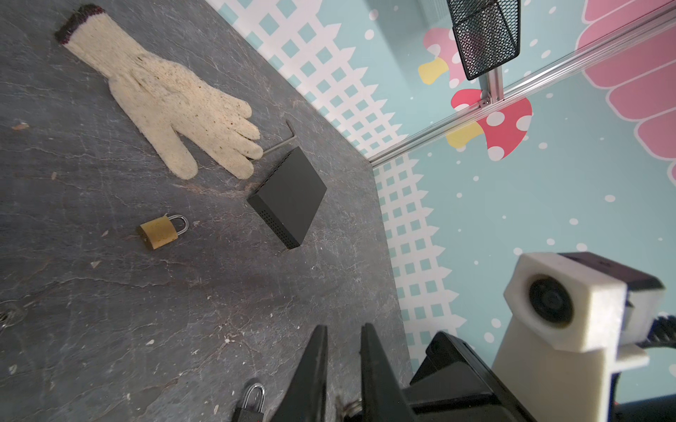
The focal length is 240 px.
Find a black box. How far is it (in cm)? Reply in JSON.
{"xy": [287, 197], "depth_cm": 37.8}
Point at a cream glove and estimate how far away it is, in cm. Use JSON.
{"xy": [165, 98], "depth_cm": 27.5}
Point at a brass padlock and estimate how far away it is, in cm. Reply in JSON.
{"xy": [158, 232], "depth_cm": 22.6}
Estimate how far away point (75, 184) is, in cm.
19.7
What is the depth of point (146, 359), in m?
0.20
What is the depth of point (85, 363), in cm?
17.1
